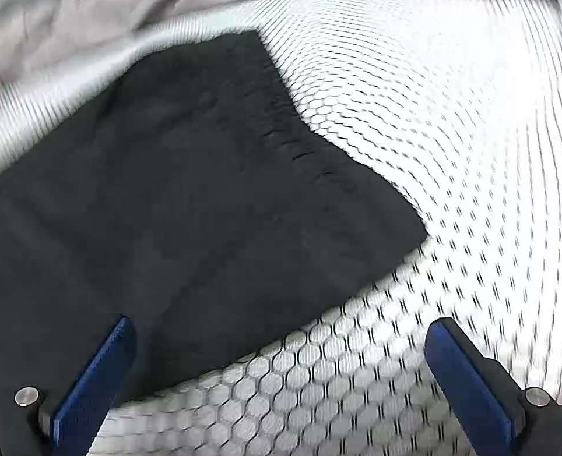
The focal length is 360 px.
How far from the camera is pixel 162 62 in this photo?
25.2 centimetres

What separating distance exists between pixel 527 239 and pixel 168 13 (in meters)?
0.515

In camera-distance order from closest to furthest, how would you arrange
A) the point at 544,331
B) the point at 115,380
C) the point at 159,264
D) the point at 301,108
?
the point at 115,380 → the point at 544,331 → the point at 159,264 → the point at 301,108

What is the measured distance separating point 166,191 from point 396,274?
0.390ft

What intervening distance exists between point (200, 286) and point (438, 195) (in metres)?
0.117

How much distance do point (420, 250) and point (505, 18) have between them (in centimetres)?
27.1

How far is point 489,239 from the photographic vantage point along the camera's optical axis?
141 mm

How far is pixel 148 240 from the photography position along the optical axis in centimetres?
16.2

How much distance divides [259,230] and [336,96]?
121mm

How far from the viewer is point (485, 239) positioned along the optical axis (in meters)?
0.141

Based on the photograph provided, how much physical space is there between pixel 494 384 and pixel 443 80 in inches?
8.02

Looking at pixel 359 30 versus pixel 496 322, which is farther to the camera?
pixel 359 30

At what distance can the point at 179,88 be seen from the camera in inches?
8.99

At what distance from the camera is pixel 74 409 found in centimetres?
6.1

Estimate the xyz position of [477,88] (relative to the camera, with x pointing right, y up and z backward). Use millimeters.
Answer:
(131, 92, -197)

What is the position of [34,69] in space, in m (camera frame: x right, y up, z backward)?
(-0.474, 0.302, -0.511)

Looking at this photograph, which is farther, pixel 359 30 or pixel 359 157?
pixel 359 30

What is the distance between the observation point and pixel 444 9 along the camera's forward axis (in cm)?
27.0

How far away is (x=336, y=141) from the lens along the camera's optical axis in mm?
189

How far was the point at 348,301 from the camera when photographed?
129 mm

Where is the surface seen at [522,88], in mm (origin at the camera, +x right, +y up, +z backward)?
(164, 94, -187)

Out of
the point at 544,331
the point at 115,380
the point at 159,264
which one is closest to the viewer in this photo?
the point at 115,380

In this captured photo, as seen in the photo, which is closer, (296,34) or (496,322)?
(496,322)
